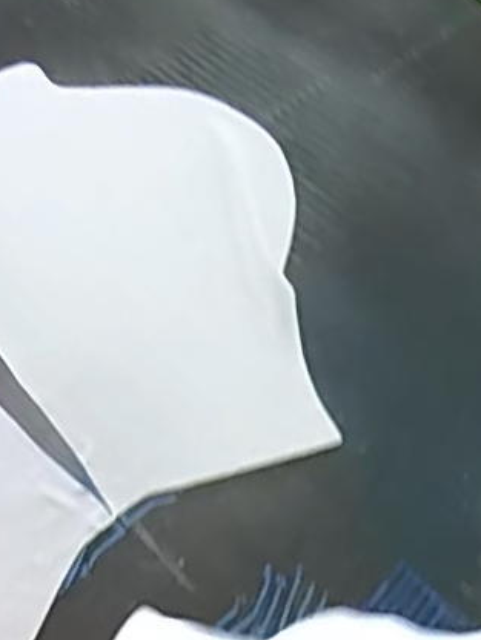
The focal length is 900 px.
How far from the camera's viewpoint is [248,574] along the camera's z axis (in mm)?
535

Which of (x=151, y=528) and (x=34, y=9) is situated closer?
(x=151, y=528)

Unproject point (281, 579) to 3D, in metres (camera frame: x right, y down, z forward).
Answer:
(0.024, 0.153, 0.533)

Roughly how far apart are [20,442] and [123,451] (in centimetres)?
7.3

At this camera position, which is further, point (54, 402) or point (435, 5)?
point (435, 5)

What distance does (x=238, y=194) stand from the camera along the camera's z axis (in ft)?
2.329

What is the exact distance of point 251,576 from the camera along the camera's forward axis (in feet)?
1.752

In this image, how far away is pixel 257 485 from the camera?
570 millimetres

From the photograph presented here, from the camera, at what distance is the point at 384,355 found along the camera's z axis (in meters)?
0.622

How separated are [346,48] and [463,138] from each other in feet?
0.503

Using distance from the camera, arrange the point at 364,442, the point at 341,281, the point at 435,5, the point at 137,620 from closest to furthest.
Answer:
the point at 137,620
the point at 364,442
the point at 341,281
the point at 435,5

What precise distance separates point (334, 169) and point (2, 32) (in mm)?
375

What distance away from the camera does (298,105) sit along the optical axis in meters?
0.781

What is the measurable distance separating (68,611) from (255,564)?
0.113m

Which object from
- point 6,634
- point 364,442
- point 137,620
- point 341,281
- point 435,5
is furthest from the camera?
point 435,5

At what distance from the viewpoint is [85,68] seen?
819mm

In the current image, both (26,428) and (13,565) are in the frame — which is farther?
(26,428)

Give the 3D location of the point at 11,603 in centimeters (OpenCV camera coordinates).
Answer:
(-13.5, 16.7, 52.7)

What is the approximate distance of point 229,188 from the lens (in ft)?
2.347

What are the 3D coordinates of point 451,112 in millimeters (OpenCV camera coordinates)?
(179, -177, 769)

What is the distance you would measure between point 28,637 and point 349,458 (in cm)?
22.3

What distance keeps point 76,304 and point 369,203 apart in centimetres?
24.3

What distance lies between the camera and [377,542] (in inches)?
21.41
